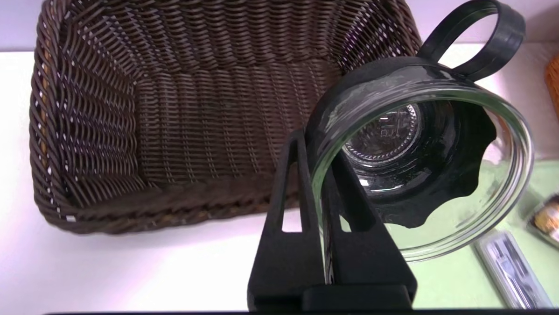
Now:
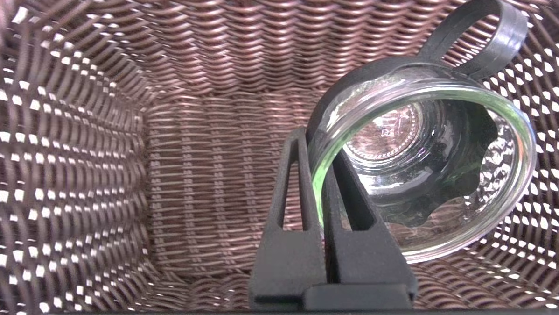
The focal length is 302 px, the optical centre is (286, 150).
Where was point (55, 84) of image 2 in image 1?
[83, 54]
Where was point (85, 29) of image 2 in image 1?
[100, 24]
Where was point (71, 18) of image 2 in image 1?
[93, 18]
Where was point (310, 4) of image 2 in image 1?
[232, 6]
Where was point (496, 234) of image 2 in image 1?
hidden
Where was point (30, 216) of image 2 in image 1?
[71, 119]
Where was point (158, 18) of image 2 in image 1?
[143, 17]
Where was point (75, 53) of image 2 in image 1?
[94, 38]
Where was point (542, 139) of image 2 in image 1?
hidden
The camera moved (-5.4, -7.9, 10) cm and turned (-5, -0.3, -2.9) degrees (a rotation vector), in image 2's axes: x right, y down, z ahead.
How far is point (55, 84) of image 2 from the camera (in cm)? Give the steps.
Match in image 1: (83, 54)
Lens distortion: small
With the camera's turn undone = (83, 54) rotated by (5, 0.3, 2.9) degrees = (84, 14)
Parallax in y = 14 - 84 = -70 px
Pixels from centre = 14 - 150 = -136 px
Depth = (focal length * move down - pixels from centre * move ahead) / parallax = (302 * (-7.9) - (-136) * 10) / (-70) = (-2385.8 - (-1360)) / (-70) = -1025.8 / (-70) = 14.7 cm
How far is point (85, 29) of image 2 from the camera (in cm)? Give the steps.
Match in image 1: (100, 24)
Lens distortion: small
With the camera's turn undone = (100, 24) rotated by (5, 0.3, 2.9) degrees = (102, -17)
Parallax in y = -17 - 29 = -46 px
Pixels from centre = -17 - 150 = -167 px
Depth = (focal length * move down - pixels from centre * move ahead) / parallax = (302 * (-7.9) - (-167) * 10) / (-46) = (-2385.8 - (-1670)) / (-46) = -715.8 / (-46) = 15.6 cm
